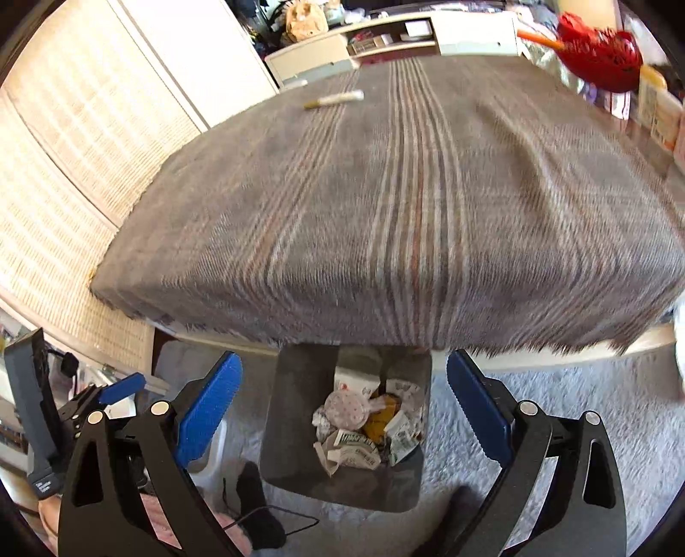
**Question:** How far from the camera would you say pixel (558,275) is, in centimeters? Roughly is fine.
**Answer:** About 11 cm.

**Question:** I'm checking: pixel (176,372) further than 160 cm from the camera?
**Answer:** No.

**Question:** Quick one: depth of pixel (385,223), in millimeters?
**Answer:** About 168 mm.

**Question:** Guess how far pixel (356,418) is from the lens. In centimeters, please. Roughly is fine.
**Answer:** About 36 cm.

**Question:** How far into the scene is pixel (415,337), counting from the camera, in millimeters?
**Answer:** About 229 mm.

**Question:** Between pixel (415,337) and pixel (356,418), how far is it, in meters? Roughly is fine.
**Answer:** About 0.21 m.

